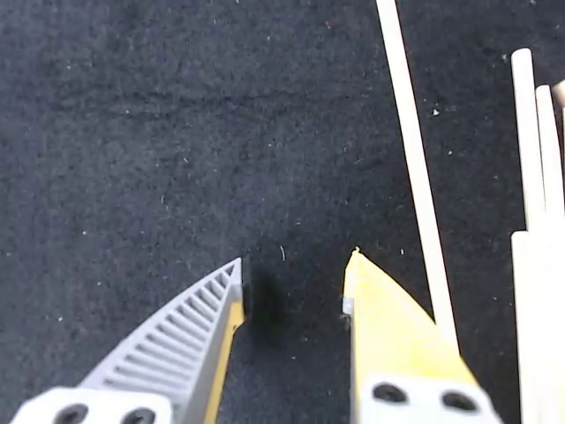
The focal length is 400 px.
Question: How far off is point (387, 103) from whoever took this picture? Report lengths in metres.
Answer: 0.14 metres

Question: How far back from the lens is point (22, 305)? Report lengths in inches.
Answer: 5 inches

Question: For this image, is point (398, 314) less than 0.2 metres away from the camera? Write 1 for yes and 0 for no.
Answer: 1

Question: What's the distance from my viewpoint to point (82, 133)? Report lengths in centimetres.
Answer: 14 centimetres

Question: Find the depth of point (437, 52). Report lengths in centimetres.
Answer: 14 centimetres

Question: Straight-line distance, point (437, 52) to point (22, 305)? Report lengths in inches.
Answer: 7 inches

